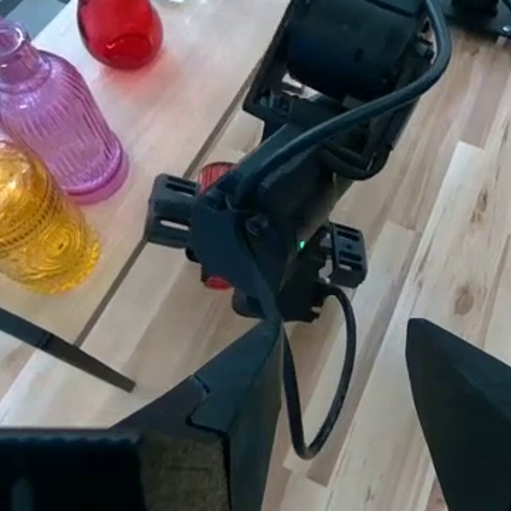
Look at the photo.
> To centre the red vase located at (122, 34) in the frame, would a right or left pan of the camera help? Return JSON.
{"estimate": "left"}
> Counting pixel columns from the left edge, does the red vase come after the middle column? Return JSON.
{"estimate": "no"}
